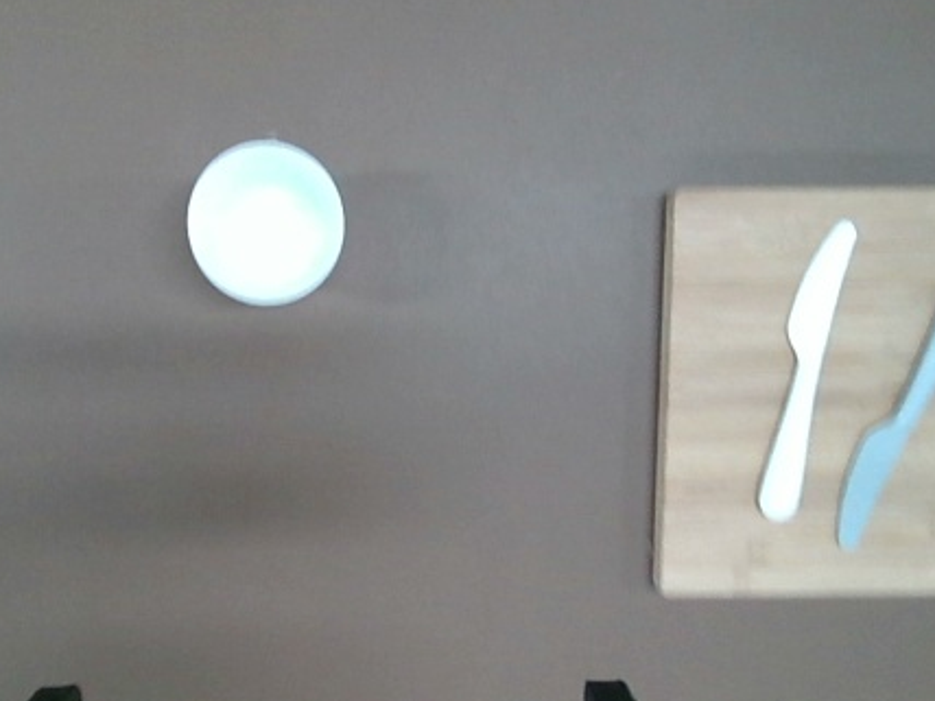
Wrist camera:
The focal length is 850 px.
width of the cup at (265,223) (millimetres)? Roughly is fine.

78

Estimate the distance from the camera to the cup at (265,223). [millimetres] Roughly is fine.

425

